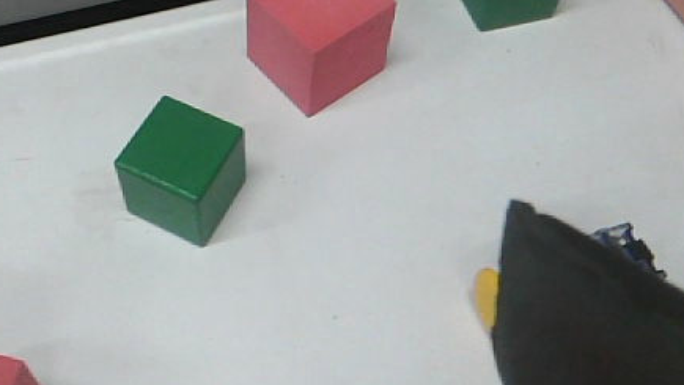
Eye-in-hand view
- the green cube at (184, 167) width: 65 millimetres
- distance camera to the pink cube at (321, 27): 418 millimetres
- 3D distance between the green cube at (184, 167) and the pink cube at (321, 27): 109 millimetres
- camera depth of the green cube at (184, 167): 379 millimetres
